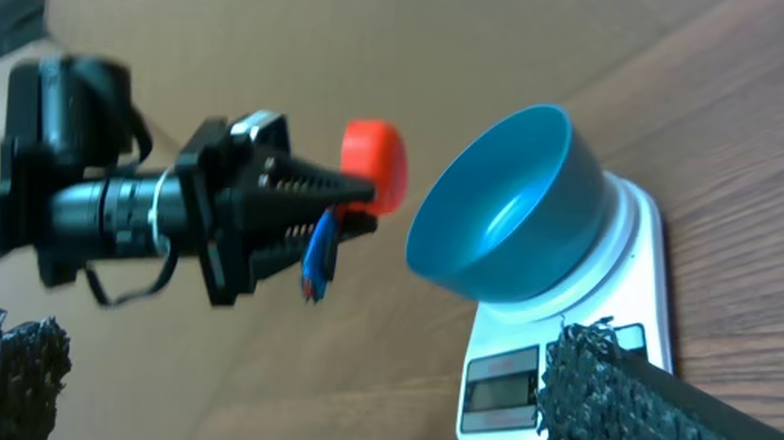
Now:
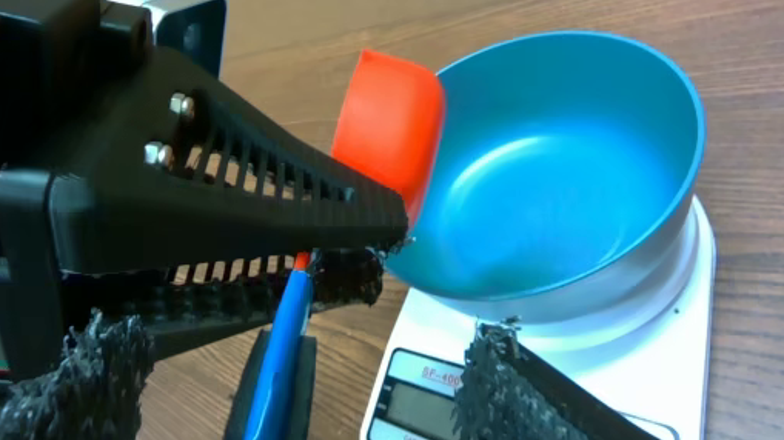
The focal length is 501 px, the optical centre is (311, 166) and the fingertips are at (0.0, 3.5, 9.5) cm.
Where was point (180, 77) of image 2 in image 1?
[266, 151]
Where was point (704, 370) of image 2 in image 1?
[656, 284]
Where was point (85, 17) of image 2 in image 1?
[228, 140]
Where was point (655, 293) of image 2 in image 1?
[609, 245]
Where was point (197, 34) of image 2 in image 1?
[274, 135]
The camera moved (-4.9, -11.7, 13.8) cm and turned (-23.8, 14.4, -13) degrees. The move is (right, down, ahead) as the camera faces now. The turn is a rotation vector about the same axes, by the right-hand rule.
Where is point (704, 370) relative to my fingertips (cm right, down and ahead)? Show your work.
Match in image 1: (656, 284)
Lens distortion: small
With the camera's turn undone = (656, 284) rotated by (23.8, -14.4, 13) degrees = (480, 123)
Parallax in y = 123 - 370 = -247 px
Pixels from centre = 123 - 166 = -43 px
Depth = (focal length * move down - pixels from centre * move ahead) / parallax = (501 * (-11.7) - (-43) * 13.8) / (-247) = (-5861.7 - (-593.4)) / (-247) = -5268.3 / (-247) = 21.3 cm
Right of the camera ≈ 16.9 cm
Down from the camera ≈ 8.8 cm
Offset = (right, down, depth) - fingertips = (16.9, 8.8, 21.3) - (0.0, 3.5, 9.5) = (16.9, 5.3, 11.8) cm
Is that point where the fingertips would close? no
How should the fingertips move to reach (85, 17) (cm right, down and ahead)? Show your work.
Match in image 1: (228, 140)
Lens distortion: small
With the camera's turn undone = (228, 140) rotated by (23.8, -14.4, 13) degrees = (105, -138)
Parallax in y = -138 - 17 = -155 px
Pixels from centre = -138 - 166 = -304 px
Depth = (focal length * move down - pixels from centre * move ahead) / parallax = (501 * (-11.7) - (-304) * 13.8) / (-155) = (-5861.7 - (-4195.2)) / (-155) = -1666.5 / (-155) = 10.8 cm
Right of the camera = (x - centre x) * depth / focal length = (85 - 311) * 10.8 / 501 = -4.9 cm
Down from the camera = (y - centre y) * depth / focal length = (17 - 166) * 10.8 / 501 = -3.2 cm
Offset = (right, down, depth) - fingertips = (-4.9, -3.2, 10.8) - (0.0, 3.5, 9.5) = (-4.9, -6.7, 1.3) cm
Is that point where the fingertips would close? no
